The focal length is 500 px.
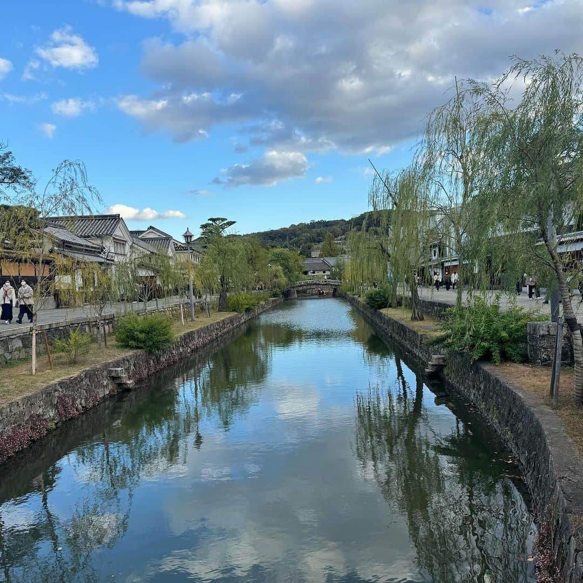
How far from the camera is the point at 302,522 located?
5797mm

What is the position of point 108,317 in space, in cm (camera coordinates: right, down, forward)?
(-611, 85, 1652)

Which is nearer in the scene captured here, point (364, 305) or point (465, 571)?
point (465, 571)

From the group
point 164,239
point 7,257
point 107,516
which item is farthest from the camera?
point 164,239

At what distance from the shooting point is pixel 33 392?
8531 millimetres

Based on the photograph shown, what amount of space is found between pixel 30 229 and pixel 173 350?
7421 millimetres

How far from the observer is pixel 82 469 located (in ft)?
25.4

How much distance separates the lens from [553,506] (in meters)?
4.55

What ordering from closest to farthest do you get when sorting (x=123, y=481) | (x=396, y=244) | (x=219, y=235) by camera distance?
(x=123, y=481) → (x=396, y=244) → (x=219, y=235)

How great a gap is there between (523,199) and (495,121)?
1333 mm

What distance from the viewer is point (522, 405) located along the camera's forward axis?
6.77 metres

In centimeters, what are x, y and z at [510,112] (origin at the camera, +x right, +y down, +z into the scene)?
(285, -233, 644)

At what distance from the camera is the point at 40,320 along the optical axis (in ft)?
51.1

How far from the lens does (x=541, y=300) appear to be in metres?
18.2

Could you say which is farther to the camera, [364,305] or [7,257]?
[364,305]

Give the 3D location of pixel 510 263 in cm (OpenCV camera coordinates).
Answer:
(297, -38, 670)

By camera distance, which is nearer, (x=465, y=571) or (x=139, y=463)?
(x=465, y=571)

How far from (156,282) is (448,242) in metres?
12.6

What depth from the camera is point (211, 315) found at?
91.1 feet

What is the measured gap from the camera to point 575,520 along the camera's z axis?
3.74 metres

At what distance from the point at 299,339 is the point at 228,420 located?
12465 mm

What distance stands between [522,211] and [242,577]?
5135 mm

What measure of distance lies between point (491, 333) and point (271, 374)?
23.2ft
